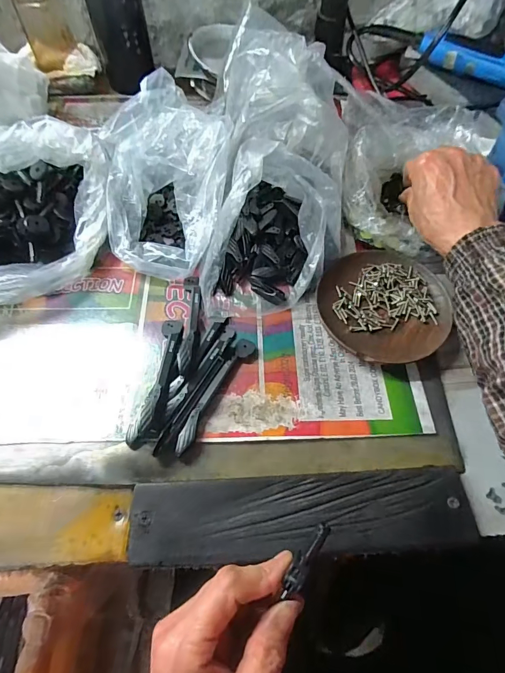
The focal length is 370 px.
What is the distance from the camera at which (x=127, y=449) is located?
0.271 m

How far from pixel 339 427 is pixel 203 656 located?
16.2cm

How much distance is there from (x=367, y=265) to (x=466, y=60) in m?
0.345

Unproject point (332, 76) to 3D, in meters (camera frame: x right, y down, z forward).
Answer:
(0.081, -0.263, 0.375)

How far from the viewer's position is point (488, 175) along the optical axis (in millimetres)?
317

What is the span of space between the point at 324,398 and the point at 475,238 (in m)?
0.169

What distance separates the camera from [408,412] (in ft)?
0.954

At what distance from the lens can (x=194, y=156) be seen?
34.5 centimetres

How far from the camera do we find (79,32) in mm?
514

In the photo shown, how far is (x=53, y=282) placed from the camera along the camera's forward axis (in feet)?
1.091

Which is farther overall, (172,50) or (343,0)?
(172,50)

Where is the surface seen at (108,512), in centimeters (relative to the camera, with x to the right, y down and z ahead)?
(-9.8, 12.0, 25.2)

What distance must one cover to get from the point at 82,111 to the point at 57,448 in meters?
0.456

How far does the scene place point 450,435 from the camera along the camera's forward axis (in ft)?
0.928

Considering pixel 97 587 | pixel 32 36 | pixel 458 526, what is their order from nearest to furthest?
1. pixel 458 526
2. pixel 97 587
3. pixel 32 36

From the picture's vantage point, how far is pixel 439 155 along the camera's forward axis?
31.8cm

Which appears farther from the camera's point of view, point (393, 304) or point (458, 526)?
point (393, 304)

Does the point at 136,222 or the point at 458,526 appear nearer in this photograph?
the point at 458,526

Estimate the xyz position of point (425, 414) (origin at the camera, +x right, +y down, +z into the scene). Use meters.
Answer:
(0.135, 0.061, 0.290)

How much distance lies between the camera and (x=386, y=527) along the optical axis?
247mm

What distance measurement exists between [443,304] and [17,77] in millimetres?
517

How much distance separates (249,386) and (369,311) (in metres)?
0.128

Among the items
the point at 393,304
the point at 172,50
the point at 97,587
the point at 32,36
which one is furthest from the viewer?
the point at 172,50
